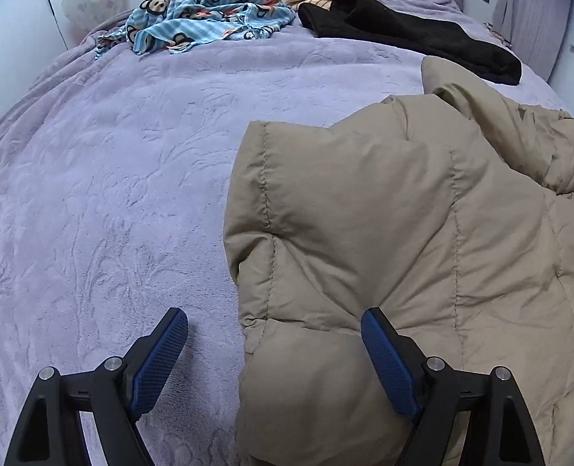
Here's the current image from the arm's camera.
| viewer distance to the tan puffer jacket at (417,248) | 10.8 centimetres |
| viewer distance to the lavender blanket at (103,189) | 16.8 centimetres |
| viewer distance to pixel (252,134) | 12.4 centimetres |
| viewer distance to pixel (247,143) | 12.2 centimetres |
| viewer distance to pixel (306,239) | 11.3 centimetres |
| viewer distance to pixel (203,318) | 12.1 centimetres |
